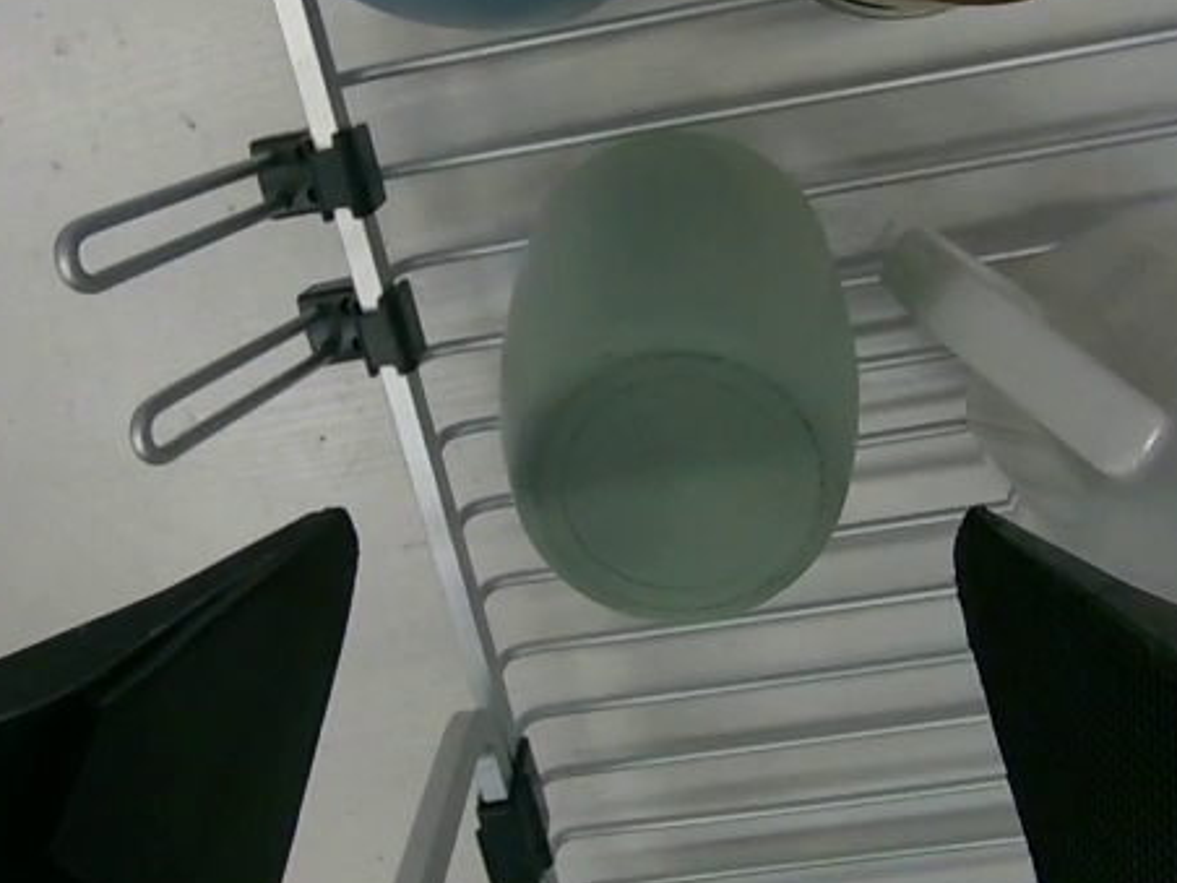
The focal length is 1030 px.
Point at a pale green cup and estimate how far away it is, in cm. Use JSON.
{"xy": [675, 394], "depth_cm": 15.2}
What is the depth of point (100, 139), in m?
0.296
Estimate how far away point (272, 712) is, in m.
0.120
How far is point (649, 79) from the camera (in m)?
0.285
